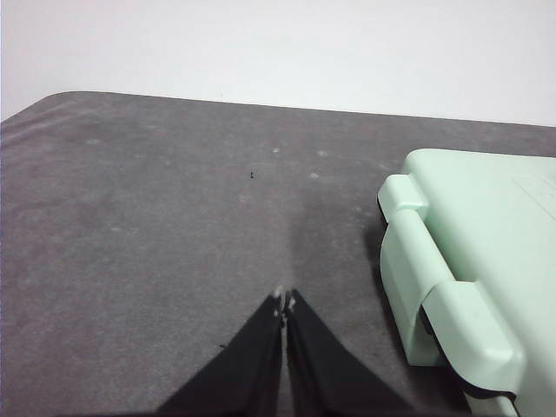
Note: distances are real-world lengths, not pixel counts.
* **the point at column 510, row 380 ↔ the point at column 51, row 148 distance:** 51 cm.
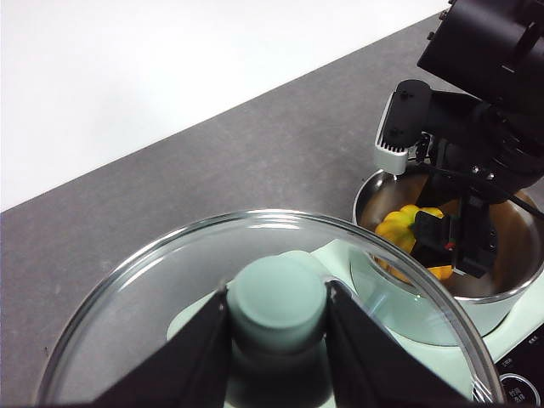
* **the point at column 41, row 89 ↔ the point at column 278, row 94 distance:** 38 cm.
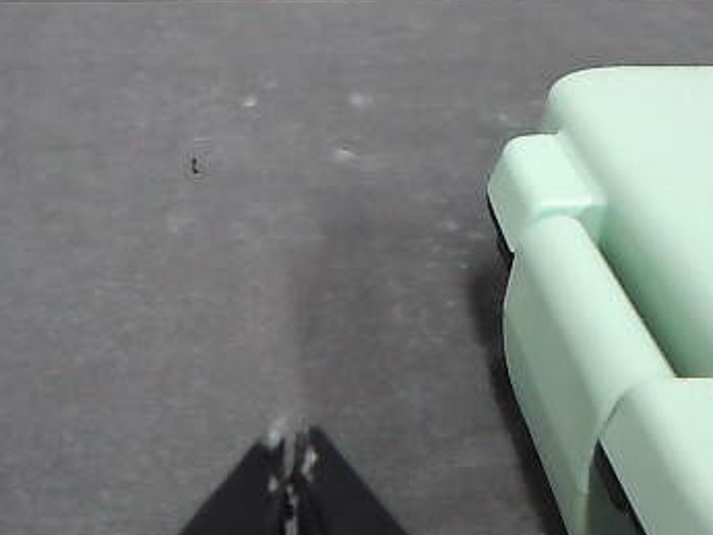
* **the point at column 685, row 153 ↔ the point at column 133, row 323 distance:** 20 cm.
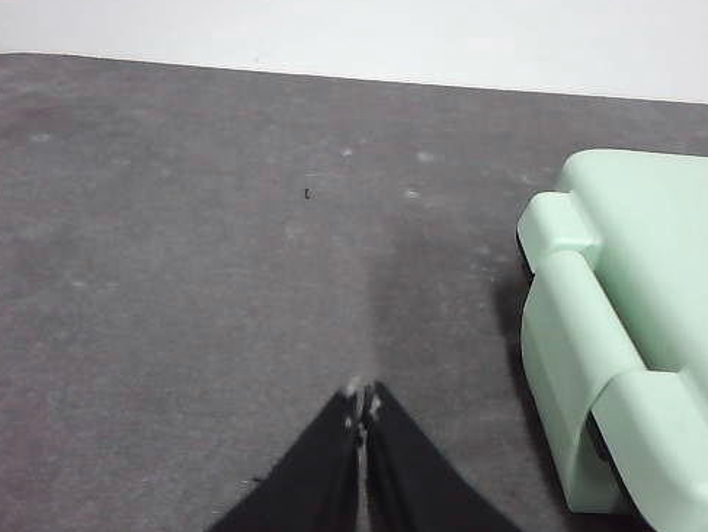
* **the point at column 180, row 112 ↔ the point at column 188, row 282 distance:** 26 cm.
